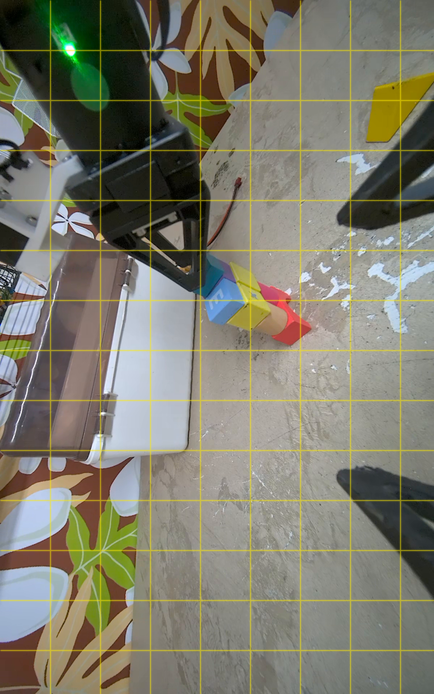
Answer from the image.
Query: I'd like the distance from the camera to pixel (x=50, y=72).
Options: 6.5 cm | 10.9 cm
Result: 10.9 cm
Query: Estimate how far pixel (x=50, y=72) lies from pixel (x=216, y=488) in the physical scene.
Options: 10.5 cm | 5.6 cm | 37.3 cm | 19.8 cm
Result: 37.3 cm
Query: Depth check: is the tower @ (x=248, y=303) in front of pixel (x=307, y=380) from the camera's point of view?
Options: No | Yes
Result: Yes
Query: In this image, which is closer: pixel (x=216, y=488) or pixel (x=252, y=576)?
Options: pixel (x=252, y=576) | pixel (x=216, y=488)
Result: pixel (x=252, y=576)
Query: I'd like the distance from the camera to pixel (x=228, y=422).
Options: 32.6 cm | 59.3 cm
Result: 32.6 cm
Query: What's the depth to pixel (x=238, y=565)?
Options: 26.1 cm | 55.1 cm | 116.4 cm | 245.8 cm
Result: 26.1 cm
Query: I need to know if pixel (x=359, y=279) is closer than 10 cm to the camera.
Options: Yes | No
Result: No
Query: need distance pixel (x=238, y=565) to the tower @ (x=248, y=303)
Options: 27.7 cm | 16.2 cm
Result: 27.7 cm
